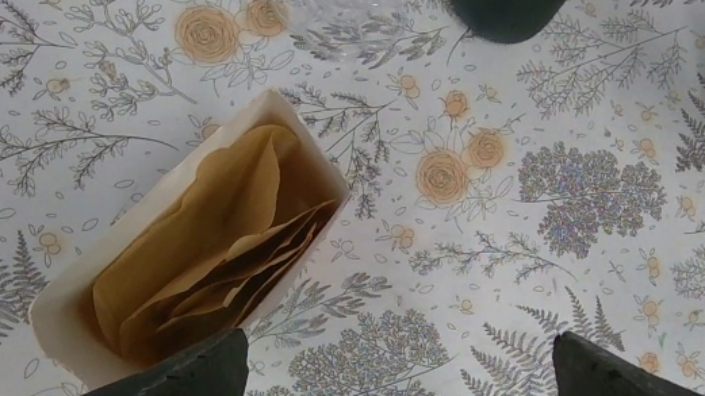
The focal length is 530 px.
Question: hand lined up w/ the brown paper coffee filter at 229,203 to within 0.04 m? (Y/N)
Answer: N

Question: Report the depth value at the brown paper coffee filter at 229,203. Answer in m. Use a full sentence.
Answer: The brown paper coffee filter at 229,203 lies at roughly 0.250 m from the camera.

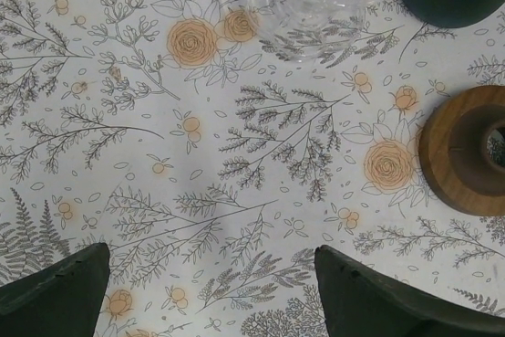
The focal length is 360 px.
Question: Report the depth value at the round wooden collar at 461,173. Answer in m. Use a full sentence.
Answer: The round wooden collar at 461,173 lies at roughly 0.263 m from the camera.

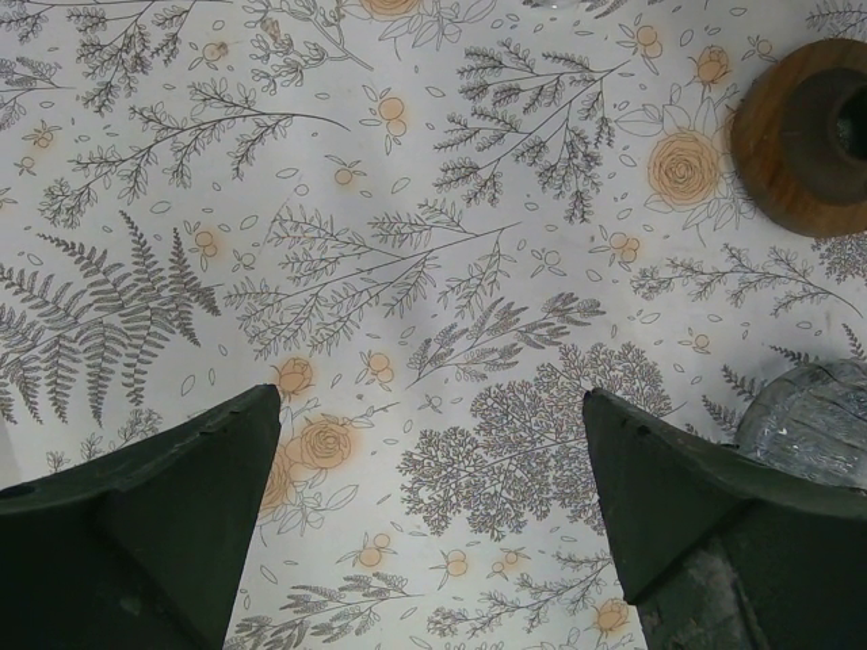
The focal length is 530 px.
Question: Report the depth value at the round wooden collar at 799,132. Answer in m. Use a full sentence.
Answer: The round wooden collar at 799,132 lies at roughly 0.262 m from the camera.

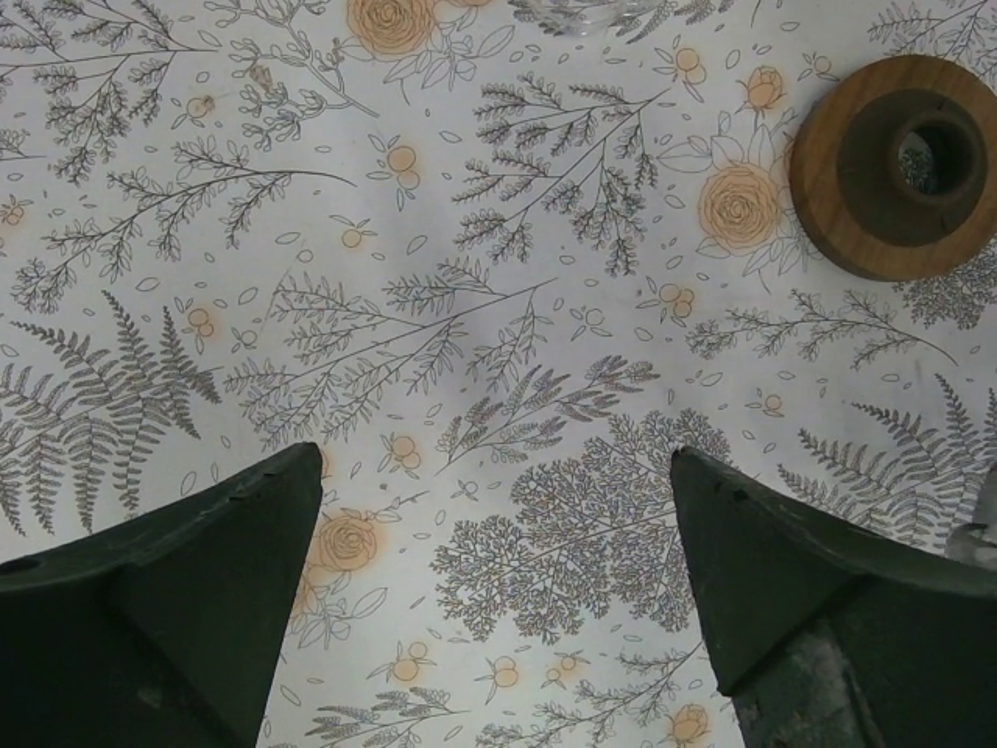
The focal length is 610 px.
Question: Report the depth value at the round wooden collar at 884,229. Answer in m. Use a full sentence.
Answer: The round wooden collar at 884,229 lies at roughly 0.270 m from the camera.

